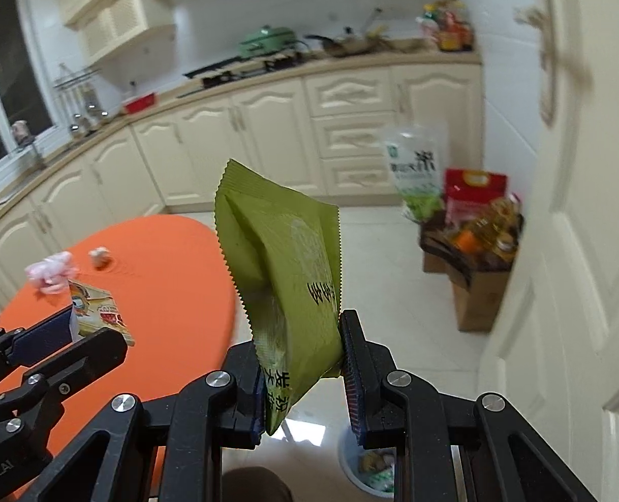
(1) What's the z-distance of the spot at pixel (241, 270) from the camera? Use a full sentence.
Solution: The estimated depth of the spot at pixel (241, 270) from the camera is 7.7 cm.
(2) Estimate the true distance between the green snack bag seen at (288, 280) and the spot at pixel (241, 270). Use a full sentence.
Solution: The Euclidean distance from the green snack bag seen at (288, 280) to the spot at pixel (241, 270) measures 1.3 cm.
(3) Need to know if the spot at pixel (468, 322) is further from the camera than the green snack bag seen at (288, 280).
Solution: yes
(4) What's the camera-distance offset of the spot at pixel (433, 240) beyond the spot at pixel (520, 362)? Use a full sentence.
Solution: In this image, the spot at pixel (433, 240) is behind the spot at pixel (520, 362) by roughly 45.3 cm.
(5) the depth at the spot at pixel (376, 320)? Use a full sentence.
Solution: The estimated depth of the spot at pixel (376, 320) from the camera is 109.0 cm.
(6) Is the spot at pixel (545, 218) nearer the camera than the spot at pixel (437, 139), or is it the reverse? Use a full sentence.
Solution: Of the spot at pixel (545, 218) and the spot at pixel (437, 139), the lower depth value goes to the spot at pixel (545, 218).
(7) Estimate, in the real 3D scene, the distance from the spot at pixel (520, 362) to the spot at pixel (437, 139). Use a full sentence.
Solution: The distance of the spot at pixel (520, 362) from the spot at pixel (437, 139) is about 100.6 cm.
